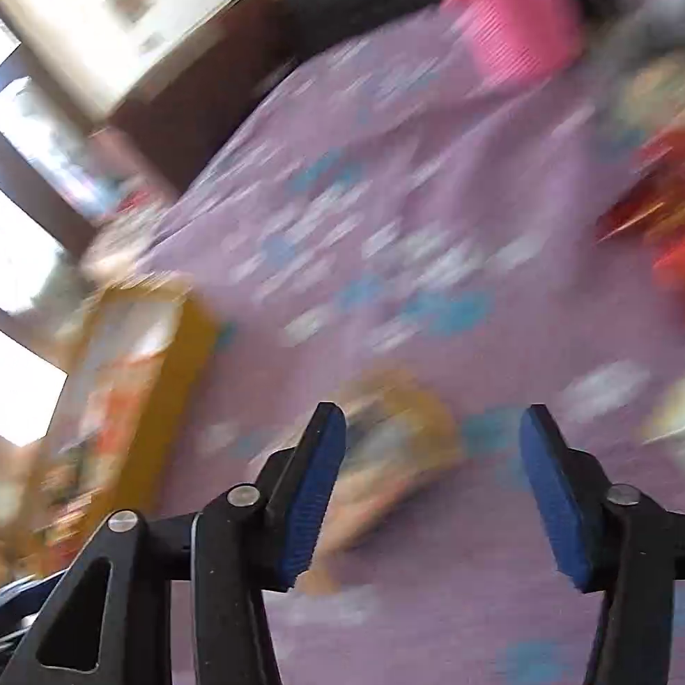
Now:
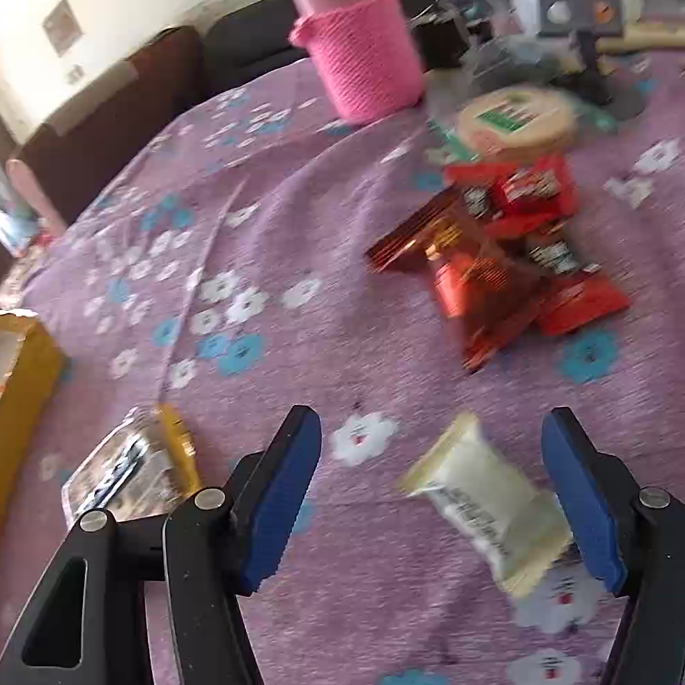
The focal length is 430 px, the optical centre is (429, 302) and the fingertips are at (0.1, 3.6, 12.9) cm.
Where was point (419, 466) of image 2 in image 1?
[661, 415]
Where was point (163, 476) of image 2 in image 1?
[419, 436]
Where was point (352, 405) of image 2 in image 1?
[591, 360]
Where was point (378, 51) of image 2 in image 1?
[533, 16]
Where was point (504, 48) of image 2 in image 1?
[661, 21]
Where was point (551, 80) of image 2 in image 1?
out of view
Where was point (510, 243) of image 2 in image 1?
out of view
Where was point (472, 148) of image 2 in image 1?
[652, 119]
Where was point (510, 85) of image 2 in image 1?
[668, 53]
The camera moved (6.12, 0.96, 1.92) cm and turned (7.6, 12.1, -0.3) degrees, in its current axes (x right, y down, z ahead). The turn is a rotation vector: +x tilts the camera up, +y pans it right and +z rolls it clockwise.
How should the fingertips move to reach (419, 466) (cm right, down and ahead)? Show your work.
In image 1: (661, 415)
Lens distortion: too large to triangulate
Estimated depth ~ 13.1 cm
Right of the camera ~ -0.3 cm
Down from the camera ~ 5.3 cm
Offset = (right, down, depth) - fingertips = (-0.3, 5.3, 13.1) - (0.1, 3.6, 12.9) = (-0.4, 1.7, 0.2) cm
Is that point where the fingertips would close? maybe
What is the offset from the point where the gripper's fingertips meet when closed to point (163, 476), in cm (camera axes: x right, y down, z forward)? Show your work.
In image 1: (419, 436)
Lens distortion: too large to triangulate
Estimated depth ~ 14.2 cm
Right of the camera ~ -11.0 cm
Down from the camera ~ 7.2 cm
Offset = (right, down, depth) - fingertips = (-11.0, 7.2, 14.2) - (0.1, 3.6, 12.9) = (-11.1, 3.6, 1.3) cm
Is that point where the fingertips would close? no
